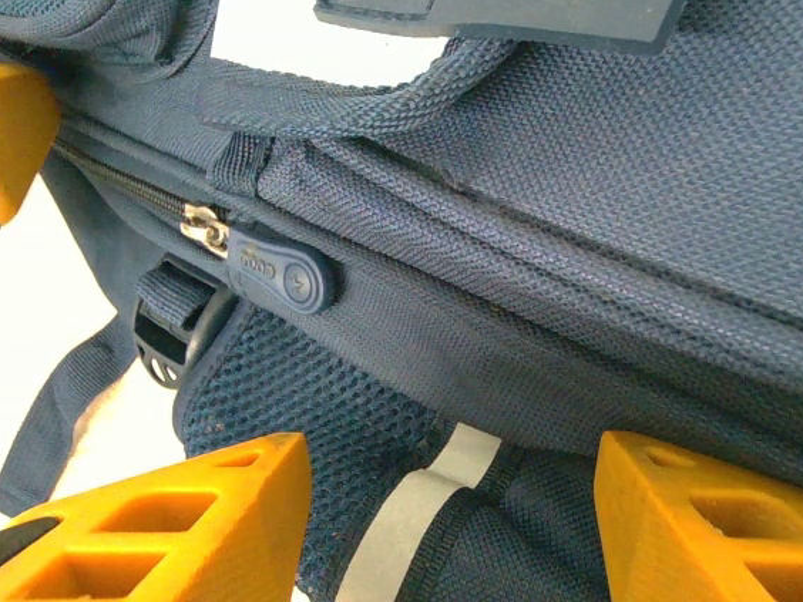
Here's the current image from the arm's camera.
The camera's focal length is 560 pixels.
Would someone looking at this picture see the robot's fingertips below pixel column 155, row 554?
no
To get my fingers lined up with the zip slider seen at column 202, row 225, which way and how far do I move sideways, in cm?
left: 5.9
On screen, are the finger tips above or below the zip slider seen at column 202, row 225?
below
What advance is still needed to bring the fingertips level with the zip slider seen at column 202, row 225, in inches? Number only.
2.0
